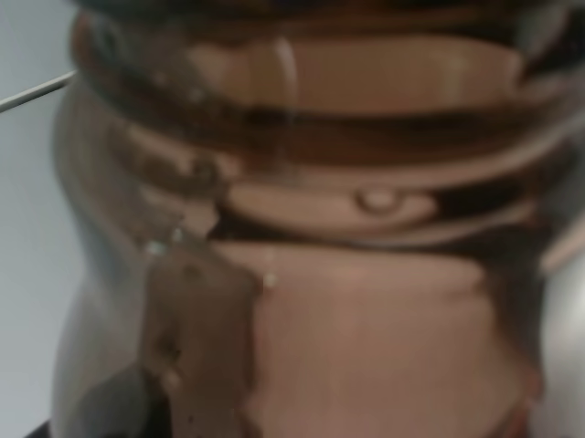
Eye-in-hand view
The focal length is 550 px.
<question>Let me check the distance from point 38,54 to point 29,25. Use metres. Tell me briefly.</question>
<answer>Taking depth into account, point 38,54 and point 29,25 are 0.029 meters apart.</answer>
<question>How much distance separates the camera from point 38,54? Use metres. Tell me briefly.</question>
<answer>The depth of point 38,54 is 0.446 meters.</answer>
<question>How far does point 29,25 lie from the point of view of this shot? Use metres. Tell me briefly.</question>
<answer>The range from the camera to point 29,25 is 0.453 meters.</answer>
